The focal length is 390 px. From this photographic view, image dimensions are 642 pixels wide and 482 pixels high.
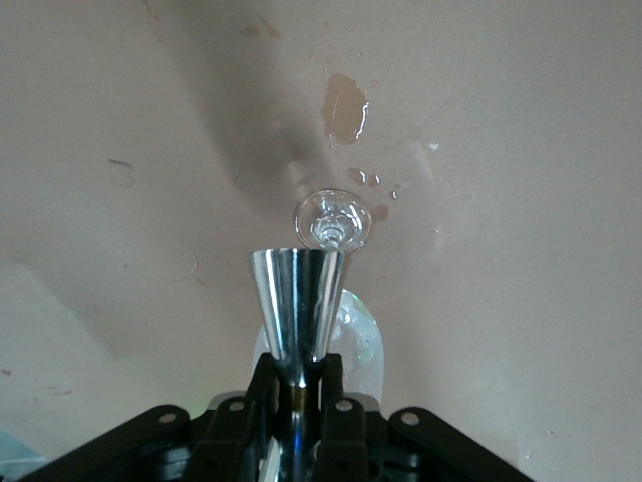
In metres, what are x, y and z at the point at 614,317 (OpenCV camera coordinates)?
(0.294, 0.073, 0.390)

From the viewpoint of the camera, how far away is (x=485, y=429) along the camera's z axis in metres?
0.535

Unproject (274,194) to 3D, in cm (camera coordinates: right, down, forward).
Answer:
(-4.2, -4.3, 33.2)

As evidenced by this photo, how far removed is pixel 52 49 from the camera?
0.894ft

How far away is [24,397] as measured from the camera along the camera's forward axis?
1.863 feet

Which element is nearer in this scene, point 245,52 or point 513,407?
point 245,52

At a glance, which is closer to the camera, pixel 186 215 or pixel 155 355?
pixel 186 215

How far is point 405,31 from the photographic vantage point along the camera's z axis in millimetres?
250

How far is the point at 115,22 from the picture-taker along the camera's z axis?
0.851 ft

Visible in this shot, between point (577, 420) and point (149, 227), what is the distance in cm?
57.2

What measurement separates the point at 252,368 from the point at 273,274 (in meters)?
0.378

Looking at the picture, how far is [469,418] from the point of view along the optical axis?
52.2 centimetres

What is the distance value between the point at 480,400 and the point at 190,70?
489mm

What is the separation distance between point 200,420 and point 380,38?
0.802 feet

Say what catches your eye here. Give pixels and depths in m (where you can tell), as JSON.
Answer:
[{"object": "glass", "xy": [331, 222]}, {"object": "jigger", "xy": [298, 302], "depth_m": 0.133}]

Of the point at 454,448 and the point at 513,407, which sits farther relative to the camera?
the point at 513,407

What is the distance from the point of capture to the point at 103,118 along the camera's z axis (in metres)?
0.301

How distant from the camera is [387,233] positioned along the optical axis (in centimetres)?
34.8
